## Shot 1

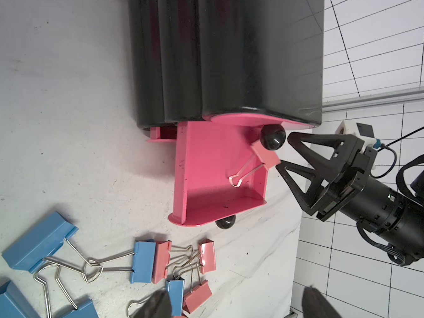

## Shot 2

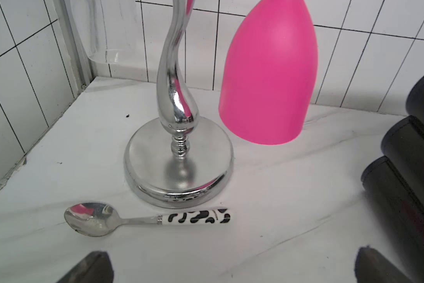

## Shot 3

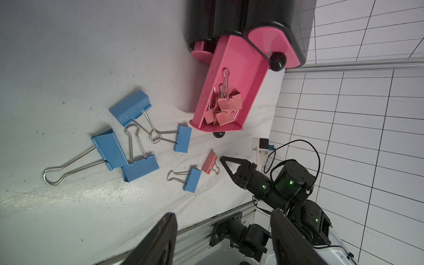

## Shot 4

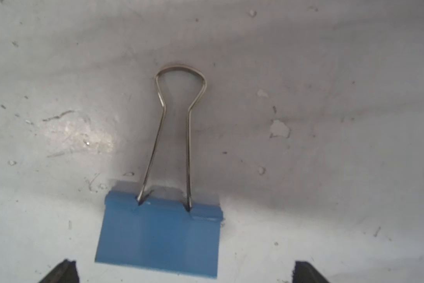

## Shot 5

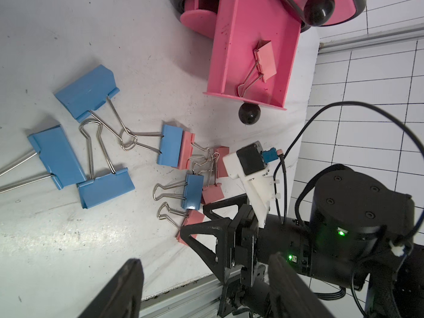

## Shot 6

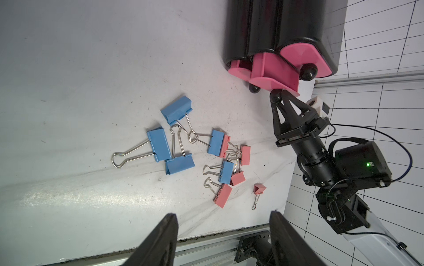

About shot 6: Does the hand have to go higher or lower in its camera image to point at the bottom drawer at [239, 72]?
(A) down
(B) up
B
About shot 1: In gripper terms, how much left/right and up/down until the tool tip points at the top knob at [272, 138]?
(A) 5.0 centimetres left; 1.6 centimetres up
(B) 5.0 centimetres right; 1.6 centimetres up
B
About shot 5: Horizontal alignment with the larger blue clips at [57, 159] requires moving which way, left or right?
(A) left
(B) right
A
